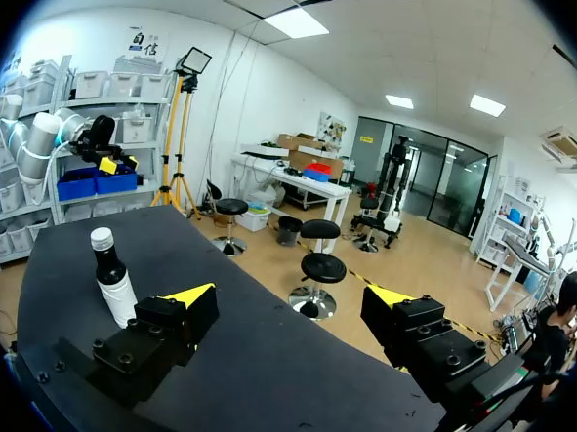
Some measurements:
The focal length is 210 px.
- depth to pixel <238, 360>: 11.3in
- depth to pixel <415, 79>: 86.7in
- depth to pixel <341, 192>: 73.0in
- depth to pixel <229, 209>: 69.1in
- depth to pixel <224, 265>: 21.1in
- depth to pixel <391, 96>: 132.1in
